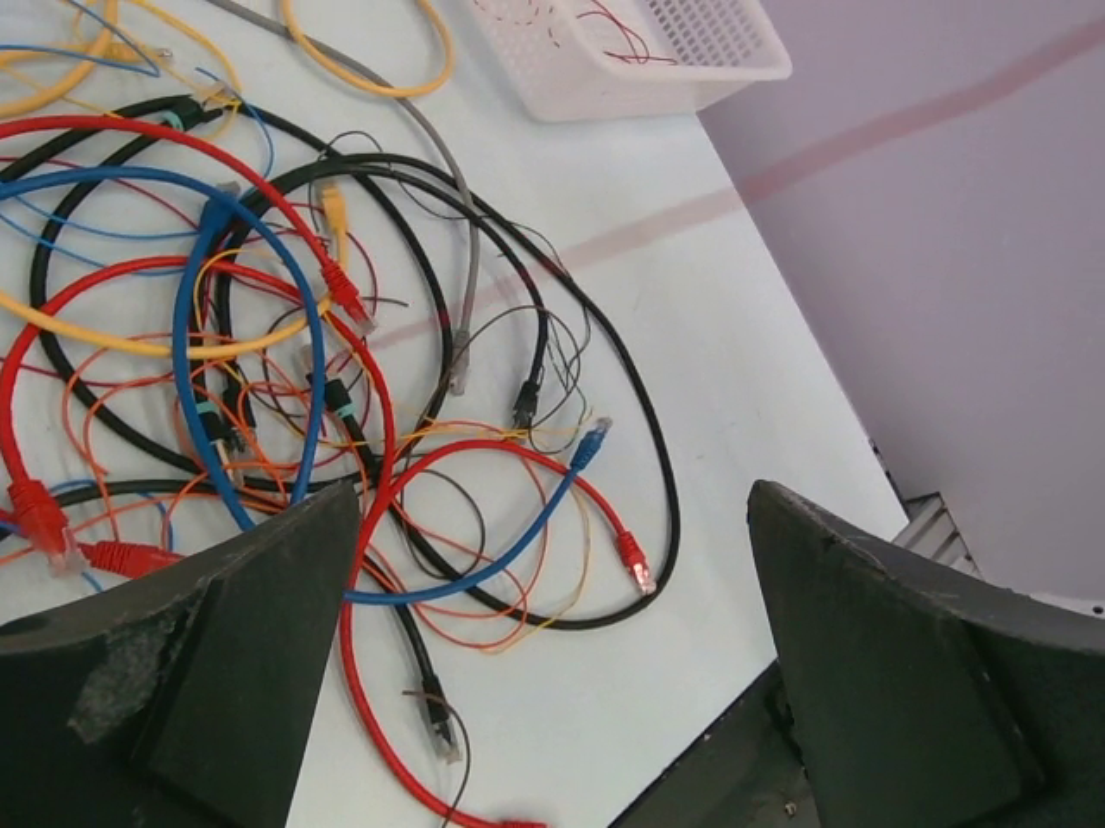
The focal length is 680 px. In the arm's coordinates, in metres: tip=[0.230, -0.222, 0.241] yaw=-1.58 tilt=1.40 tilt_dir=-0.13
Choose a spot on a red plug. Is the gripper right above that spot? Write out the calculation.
Red plug: pixel (631, 552)
Spot straight below the gripper: (277, 644)
Error right in the picture ≈ 0.216 m
Error up in the picture ≈ 0.079 m
Picture right, in the arm's axes = (cos(yaw), sin(yaw)) = (cos(-1.58), sin(-1.58)) = (-0.009, -1.000)
Picture up, in the arm's axes = (-sin(yaw), cos(yaw)) = (1.000, -0.009)
Move = error right × picture right + error up × picture up = 0.216 × (-0.009, -1.000) + 0.079 × (1.000, -0.009) = (0.077, -0.217) m
New position = tip + move = (0.230, -0.222) + (0.077, -0.217) = (0.307, -0.439) m
Length of the move = √(0.077² + (-0.217)²) = 0.230 m
Lined up (within 0.02 m)? 0.230 ≥ 0.02, so no
